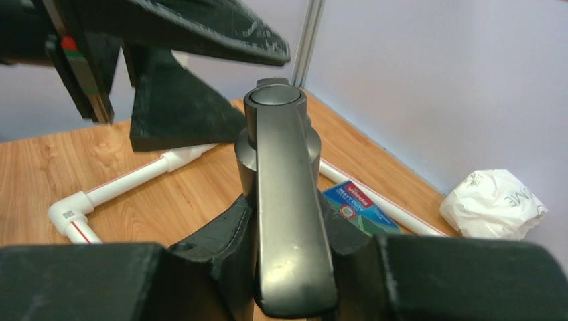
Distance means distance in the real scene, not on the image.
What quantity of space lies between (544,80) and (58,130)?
0.88 meters

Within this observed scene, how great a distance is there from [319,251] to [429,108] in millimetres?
616

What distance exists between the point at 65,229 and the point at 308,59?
699 mm

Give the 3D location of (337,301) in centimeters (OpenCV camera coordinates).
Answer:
(1.2, 3.0, 6.0)

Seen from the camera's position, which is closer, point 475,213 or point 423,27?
point 475,213

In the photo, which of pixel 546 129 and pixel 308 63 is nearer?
pixel 546 129

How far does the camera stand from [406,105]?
2.085ft

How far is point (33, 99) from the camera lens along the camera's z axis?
522 millimetres

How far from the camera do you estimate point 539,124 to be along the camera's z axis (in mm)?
462

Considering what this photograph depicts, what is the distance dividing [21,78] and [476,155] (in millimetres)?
840

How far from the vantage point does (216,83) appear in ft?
2.40

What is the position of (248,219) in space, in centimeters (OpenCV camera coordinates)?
(-1.1, 2.1, 9.9)

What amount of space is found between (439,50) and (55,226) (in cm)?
69.7

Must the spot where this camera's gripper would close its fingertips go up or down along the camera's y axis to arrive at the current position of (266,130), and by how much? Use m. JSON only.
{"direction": "up", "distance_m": 0.029}

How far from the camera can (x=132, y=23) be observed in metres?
0.10

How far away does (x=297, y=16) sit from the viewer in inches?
29.65

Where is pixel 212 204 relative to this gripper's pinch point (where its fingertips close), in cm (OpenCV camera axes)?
(-10.5, 5.7, 31.8)

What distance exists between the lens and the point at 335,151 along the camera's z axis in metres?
0.64

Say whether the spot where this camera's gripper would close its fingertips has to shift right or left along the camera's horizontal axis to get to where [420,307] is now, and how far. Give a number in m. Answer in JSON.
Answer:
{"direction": "right", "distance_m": 0.021}

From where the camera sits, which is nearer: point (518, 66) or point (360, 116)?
point (518, 66)

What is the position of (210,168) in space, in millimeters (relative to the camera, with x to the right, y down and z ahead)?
(-129, 18, 529)

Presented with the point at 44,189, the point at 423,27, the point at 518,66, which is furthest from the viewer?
the point at 423,27

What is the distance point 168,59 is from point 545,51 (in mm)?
547

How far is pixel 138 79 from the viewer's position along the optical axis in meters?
0.18

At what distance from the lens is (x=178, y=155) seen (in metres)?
0.50

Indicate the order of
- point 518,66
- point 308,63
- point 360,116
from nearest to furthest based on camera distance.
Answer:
point 518,66, point 360,116, point 308,63

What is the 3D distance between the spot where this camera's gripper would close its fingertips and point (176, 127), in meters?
0.07
